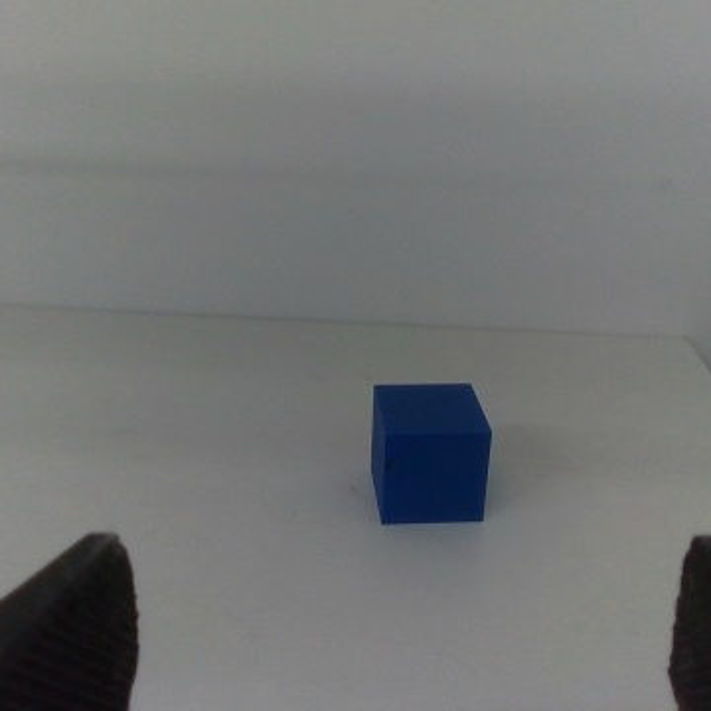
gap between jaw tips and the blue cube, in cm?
29.7 cm
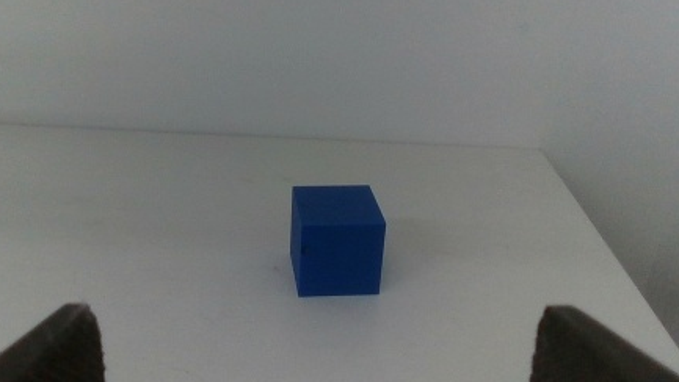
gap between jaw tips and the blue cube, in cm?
29.6 cm
